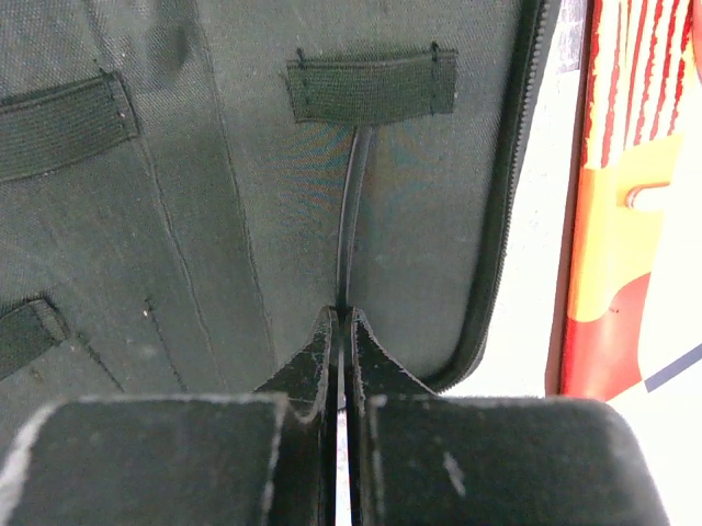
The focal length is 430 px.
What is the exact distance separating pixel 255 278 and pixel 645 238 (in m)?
0.24

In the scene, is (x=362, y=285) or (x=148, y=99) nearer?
(x=148, y=99)

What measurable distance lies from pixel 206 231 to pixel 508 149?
104mm

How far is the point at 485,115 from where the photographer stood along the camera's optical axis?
14.1 centimetres

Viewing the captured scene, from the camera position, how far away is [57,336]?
0.442ft

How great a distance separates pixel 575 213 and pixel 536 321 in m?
0.07

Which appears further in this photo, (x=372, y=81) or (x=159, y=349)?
(x=159, y=349)

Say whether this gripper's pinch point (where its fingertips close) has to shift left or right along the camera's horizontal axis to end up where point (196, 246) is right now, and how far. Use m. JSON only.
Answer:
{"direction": "left", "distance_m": 0.048}

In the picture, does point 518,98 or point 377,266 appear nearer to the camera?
point 518,98

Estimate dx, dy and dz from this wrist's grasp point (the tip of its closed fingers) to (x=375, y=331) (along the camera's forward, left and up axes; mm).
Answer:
(24, -13, -6)

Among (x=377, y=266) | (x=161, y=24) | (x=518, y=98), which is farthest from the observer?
(x=377, y=266)

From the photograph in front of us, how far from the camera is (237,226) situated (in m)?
0.14

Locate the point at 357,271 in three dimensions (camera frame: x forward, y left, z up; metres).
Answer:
(0.157, -0.003, -0.003)

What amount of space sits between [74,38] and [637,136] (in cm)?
25.2

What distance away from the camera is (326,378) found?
0.09 meters

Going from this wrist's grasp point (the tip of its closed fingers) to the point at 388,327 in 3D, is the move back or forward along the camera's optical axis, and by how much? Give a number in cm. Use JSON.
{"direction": "forward", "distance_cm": 2.5}

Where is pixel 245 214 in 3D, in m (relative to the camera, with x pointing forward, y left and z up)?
(0.142, 0.034, 0.016)

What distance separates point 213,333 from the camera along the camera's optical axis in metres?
0.16

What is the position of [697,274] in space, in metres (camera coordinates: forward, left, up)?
(0.305, -0.251, -0.008)

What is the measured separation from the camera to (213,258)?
0.14 meters

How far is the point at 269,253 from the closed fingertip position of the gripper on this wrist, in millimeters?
36

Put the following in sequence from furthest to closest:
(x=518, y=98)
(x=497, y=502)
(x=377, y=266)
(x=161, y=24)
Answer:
(x=377, y=266), (x=518, y=98), (x=161, y=24), (x=497, y=502)

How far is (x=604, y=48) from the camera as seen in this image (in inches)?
7.14

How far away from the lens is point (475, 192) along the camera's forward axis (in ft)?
0.51

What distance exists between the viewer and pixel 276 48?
118mm

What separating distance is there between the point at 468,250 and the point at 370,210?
0.05m

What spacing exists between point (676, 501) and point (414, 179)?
57.0 cm
